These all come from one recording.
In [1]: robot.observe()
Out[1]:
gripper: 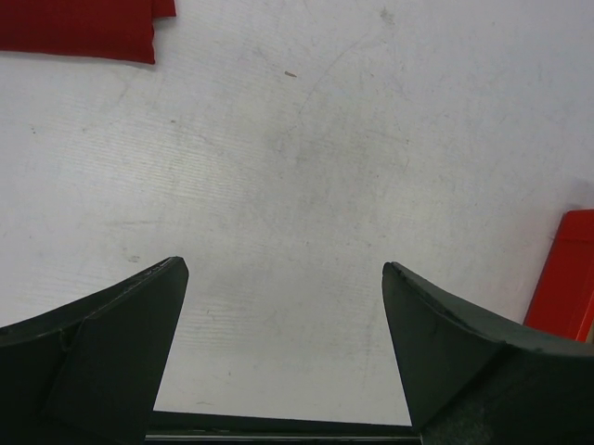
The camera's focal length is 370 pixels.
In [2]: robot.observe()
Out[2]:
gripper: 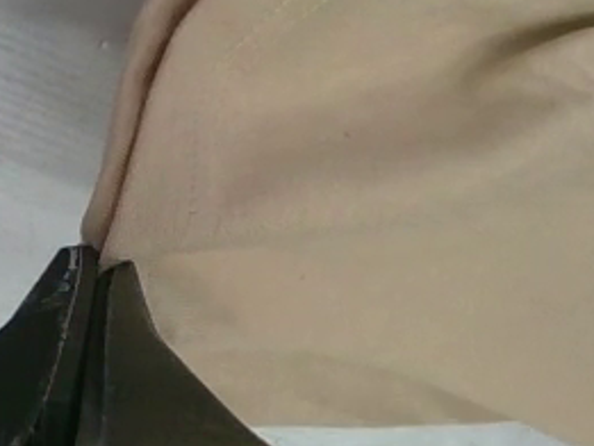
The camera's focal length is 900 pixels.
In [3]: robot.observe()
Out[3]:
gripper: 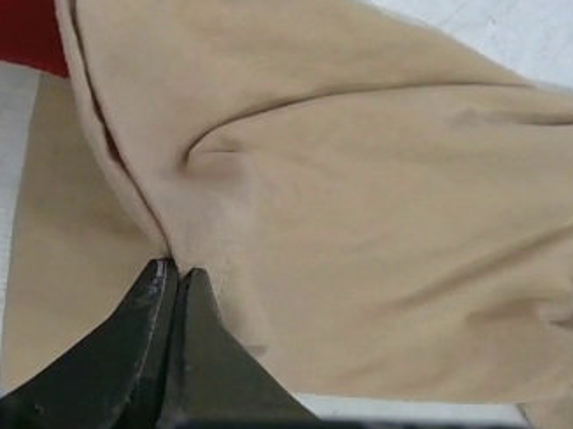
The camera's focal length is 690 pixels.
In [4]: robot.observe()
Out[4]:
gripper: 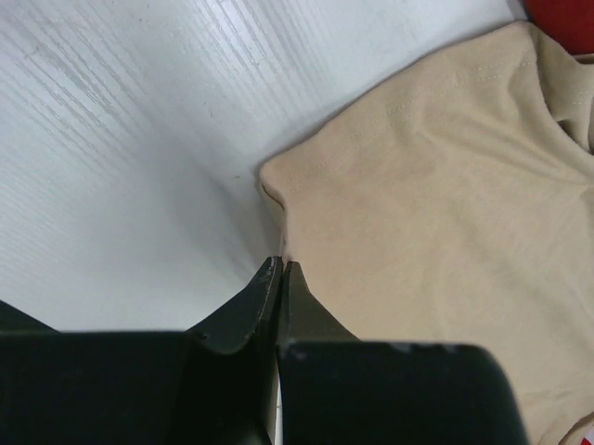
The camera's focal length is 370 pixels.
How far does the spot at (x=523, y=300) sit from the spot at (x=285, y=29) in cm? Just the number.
29.0
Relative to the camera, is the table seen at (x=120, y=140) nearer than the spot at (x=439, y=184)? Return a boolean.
true
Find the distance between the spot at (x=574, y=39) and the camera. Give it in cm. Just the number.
17.1
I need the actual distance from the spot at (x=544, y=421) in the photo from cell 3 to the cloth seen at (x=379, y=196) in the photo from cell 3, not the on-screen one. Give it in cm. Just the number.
24.6
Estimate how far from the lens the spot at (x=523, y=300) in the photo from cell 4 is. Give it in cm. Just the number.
30.6
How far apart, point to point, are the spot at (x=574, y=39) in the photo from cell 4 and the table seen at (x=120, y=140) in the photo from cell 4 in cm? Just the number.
21.4
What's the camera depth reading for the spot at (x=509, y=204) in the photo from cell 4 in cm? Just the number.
24.5
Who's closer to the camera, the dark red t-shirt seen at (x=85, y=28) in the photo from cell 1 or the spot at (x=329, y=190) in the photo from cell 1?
dark red t-shirt seen at (x=85, y=28) in the photo from cell 1
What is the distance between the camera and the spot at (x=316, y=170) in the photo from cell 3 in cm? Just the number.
34.5
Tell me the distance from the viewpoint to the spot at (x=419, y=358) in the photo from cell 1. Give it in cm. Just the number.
10.5
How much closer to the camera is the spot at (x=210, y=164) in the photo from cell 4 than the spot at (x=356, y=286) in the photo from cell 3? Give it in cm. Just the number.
20.8
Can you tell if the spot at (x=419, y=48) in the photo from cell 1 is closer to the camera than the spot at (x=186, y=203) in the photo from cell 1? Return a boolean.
false
